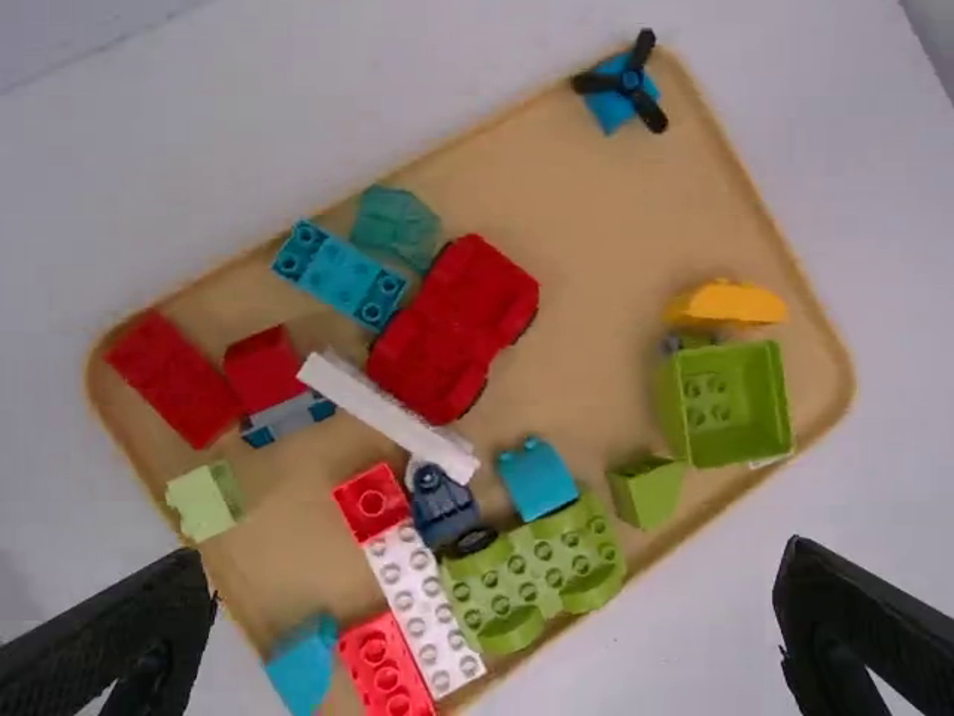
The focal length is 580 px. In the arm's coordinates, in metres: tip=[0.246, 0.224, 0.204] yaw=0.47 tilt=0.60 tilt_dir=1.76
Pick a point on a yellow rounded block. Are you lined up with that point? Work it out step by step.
Yellow rounded block: at (728, 305)
Where the gripper would land if lowered vertically: (417, 477)
Gap right in the image ≈ 0.175 m
Gap up in the image ≈ 0.094 m
Image right, in the arm's axes = (cos(yaw), sin(yaw)) = (cos(0.47), sin(0.47)) = (0.892, 0.453)
Image up, in the arm's axes = (-sin(yaw), cos(yaw)) = (-0.453, 0.892)
Move = gap right * image right + gap up * image up = 0.175 * (0.892, 0.453) + 0.094 * (-0.453, 0.892) = (0.114, 0.163) m
New position = tip + move = (0.246, 0.224) + (0.114, 0.163) = (0.360, 0.387) m
Distance to move = sqrt(0.114^2 + 0.163^2) = 0.199 m
Lined up (within 0.02 m)? 0.199 >= 0.02, so no
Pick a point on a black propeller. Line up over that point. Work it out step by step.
Black propeller: at (641, 100)
Where the gripper would land if lowered vertically: (417, 477)
Gap right in the image ≈ 0.126 m
Gap up in the image ≈ 0.212 m
Image right, in the arm's axes = (cos(yaw), sin(yaw)) = (cos(0.47), sin(0.47)) = (0.892, 0.453)
Image up, in the arm's axes = (-sin(yaw), cos(yaw)) = (-0.453, 0.892)
Move = gap right * image right + gap up * image up = 0.126 * (0.892, 0.453) + 0.212 * (-0.453, 0.892) = (0.016, 0.246) m
New position = tip + move = (0.246, 0.224) + (0.016, 0.246) = (0.262, 0.470) m
Distance to move = sqrt(0.016^2 + 0.246^2) = 0.247 m
Lined up already (within 0.02 m)? 0.247 >= 0.02, so no
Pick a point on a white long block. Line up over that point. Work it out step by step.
White long block: at (385, 413)
Where the gripper would land if lowered vertically: (417, 477)
Gap right in the image ≈ -0.016 m
Gap up in the image ≈ 0.032 m
Image right, in the arm's axes = (cos(yaw), sin(yaw)) = (cos(0.47), sin(0.47)) = (0.892, 0.453)
Image up, in the arm's axes = (-sin(yaw), cos(yaw)) = (-0.453, 0.892)
Move = gap right * image right + gap up * image up = -0.016 * (0.892, 0.453) + 0.032 * (-0.453, 0.892) = (-0.029, 0.021) m
New position = tip + move = (0.246, 0.224) + (-0.029, 0.021) = (0.217, 0.245) m
Distance to move = sqrt((-0.029)^2 + 0.021^2) = 0.036 m
Lined up already (within 0.02 m)? 0.036 >= 0.02, so no
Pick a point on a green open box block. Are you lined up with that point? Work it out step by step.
Green open box block: at (728, 403)
Where the gripper would land if lowered vertically: (417, 477)
Gap right in the image ≈ 0.177 m
Gap up in the image ≈ 0.038 m
Image right, in the arm's axes = (cos(yaw), sin(yaw)) = (cos(0.47), sin(0.47)) = (0.892, 0.453)
Image up, in the arm's axes = (-sin(yaw), cos(yaw)) = (-0.453, 0.892)
Move = gap right * image right + gap up * image up = 0.177 * (0.892, 0.453) + 0.038 * (-0.453, 0.892) = (0.141, 0.114) m
New position = tip + move = (0.246, 0.224) + (0.141, 0.114) = (0.387, 0.338) m
Distance to move = sqrt(0.141^2 + 0.114^2) = 0.181 m
Lined up (within 0.02 m)? 0.181 >= 0.02, so no
